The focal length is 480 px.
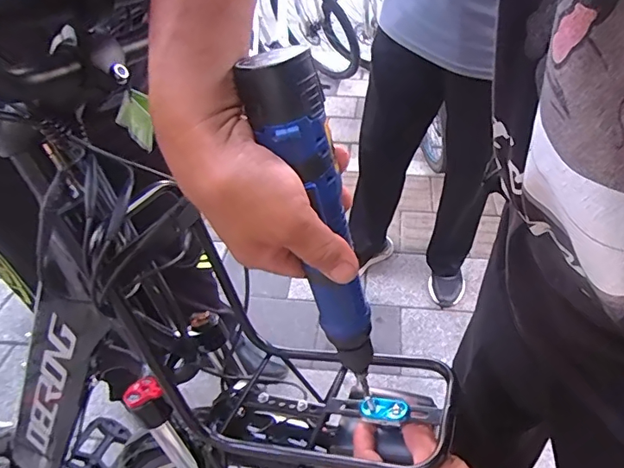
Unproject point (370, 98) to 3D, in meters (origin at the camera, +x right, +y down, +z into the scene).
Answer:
(0.147, -0.337, 1.197)

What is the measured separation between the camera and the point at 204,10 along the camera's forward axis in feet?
0.912

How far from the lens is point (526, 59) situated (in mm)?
271

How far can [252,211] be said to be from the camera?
0.938ft

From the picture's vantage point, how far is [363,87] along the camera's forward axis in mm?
2606

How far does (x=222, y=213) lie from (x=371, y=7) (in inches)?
96.52

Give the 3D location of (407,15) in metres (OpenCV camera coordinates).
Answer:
(0.198, -0.449, 0.983)

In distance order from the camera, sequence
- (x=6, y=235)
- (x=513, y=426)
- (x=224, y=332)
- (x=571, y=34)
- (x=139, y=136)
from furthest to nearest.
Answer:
1. (x=513, y=426)
2. (x=6, y=235)
3. (x=224, y=332)
4. (x=139, y=136)
5. (x=571, y=34)

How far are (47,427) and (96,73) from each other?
0.528 meters

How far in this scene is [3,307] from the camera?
4.950ft

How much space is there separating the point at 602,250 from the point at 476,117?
1074mm

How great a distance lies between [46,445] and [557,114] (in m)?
0.762

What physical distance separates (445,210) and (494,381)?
0.595 m

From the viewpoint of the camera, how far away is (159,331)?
45.2 centimetres

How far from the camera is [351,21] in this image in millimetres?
2538

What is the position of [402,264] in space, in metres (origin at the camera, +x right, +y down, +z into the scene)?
(0.311, 0.105, 1.635)

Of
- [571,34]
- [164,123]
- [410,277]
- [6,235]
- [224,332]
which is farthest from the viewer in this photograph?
[410,277]

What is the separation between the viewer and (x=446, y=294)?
1487mm

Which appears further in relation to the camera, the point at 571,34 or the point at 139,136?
the point at 139,136

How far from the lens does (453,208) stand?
1.326 metres

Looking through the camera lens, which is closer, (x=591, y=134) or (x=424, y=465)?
(x=591, y=134)

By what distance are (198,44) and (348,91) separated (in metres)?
2.414

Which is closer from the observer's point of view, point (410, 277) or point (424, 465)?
point (424, 465)
